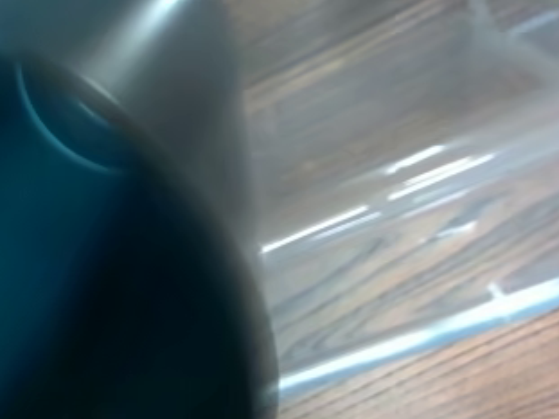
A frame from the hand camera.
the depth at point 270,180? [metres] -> 0.246
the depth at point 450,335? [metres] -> 0.281
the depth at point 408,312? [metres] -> 0.275
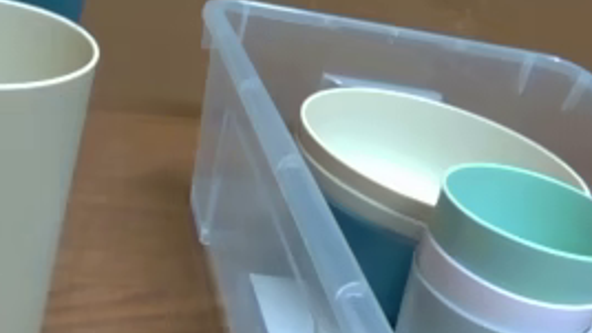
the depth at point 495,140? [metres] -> 0.494
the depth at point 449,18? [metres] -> 0.658
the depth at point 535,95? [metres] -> 0.545
